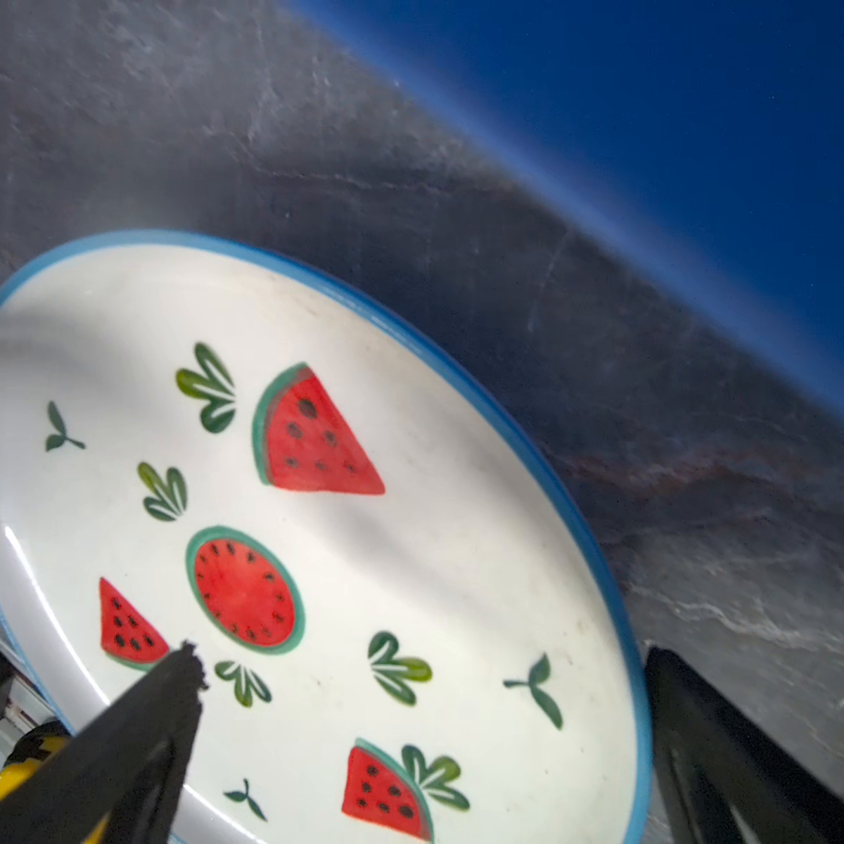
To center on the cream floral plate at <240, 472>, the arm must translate left.
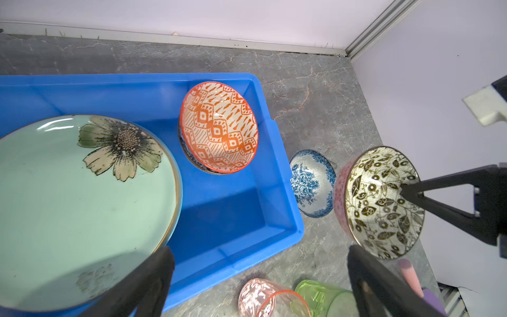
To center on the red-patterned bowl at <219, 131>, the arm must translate left.
